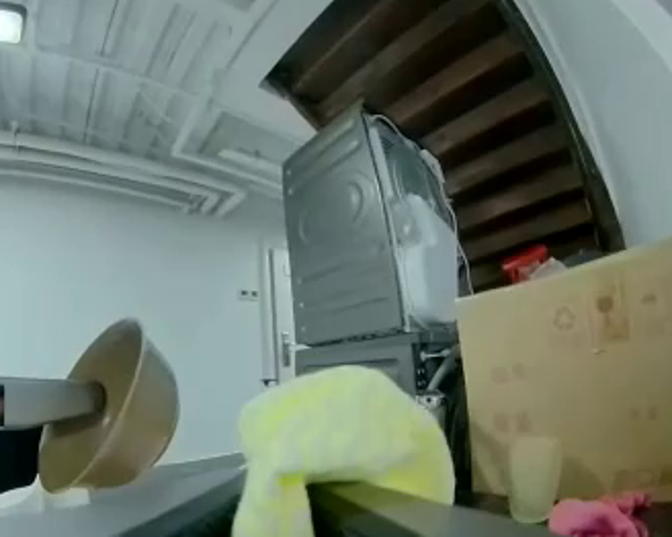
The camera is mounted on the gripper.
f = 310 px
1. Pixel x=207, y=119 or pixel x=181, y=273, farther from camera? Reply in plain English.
Comparing pixel x=181, y=273 and pixel x=207, y=119, the more distant object is pixel x=181, y=273.
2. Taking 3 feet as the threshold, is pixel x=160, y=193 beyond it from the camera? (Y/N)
Y
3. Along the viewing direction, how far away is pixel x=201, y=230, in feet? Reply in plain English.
The estimated depth of pixel x=201, y=230 from the camera is 8.5 feet.
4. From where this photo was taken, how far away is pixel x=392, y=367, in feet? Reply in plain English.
The depth of pixel x=392, y=367 is 2.8 feet.
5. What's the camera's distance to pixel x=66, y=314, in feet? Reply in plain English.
The distance from the camera to pixel x=66, y=314 comes out to 5.2 feet.
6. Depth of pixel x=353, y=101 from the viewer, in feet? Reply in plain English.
In camera coordinates, pixel x=353, y=101 has a depth of 5.8 feet.
